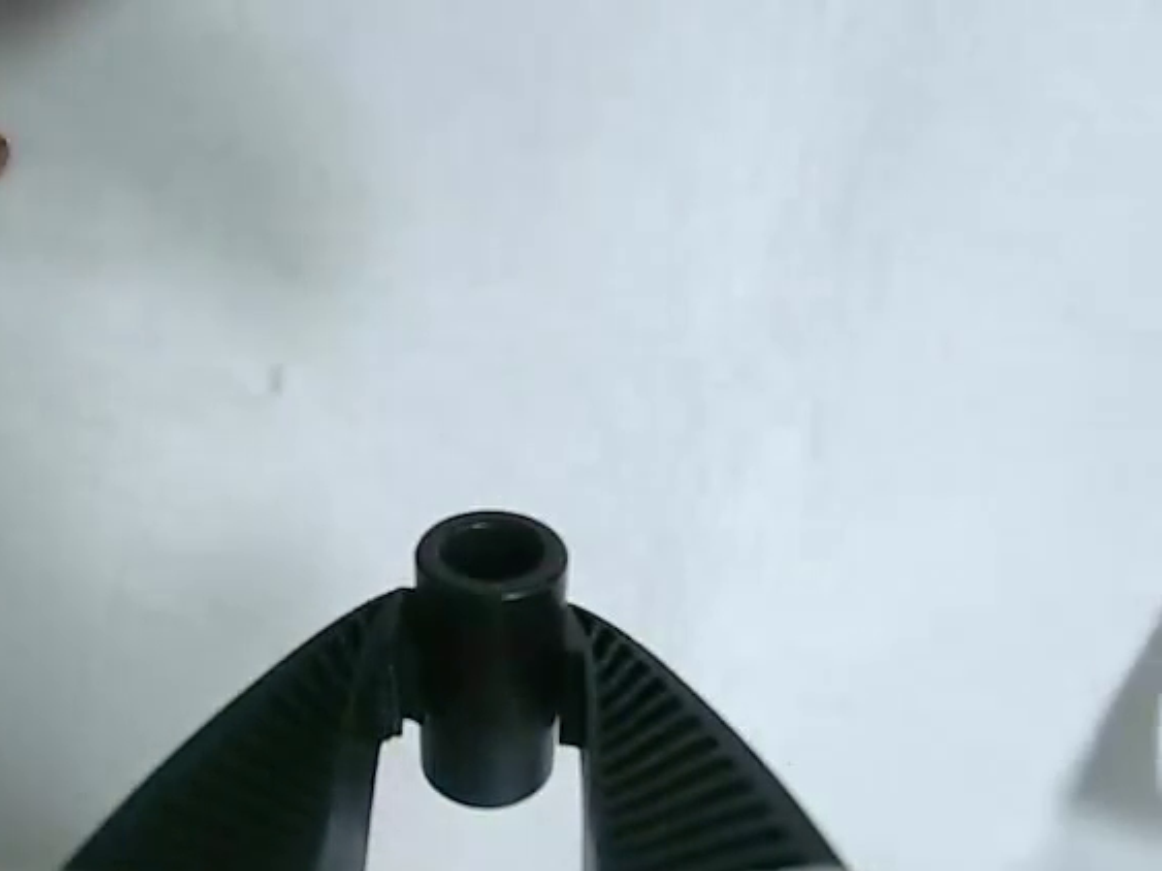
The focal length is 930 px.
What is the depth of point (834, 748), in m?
0.235
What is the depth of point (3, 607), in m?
0.222
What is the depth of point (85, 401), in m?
0.204
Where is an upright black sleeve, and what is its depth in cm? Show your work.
Position in the image: (490, 700)
Edge pixels: (488, 511), (508, 804)
Size in pixels = sqrt((508 - 488)^2 + (804 - 511)^2) = 294 px
Real size: about 4.4 cm
Distance from the camera = focal length * real size / size in pixels = 930 * 4.4 / 294 = 13.9 cm
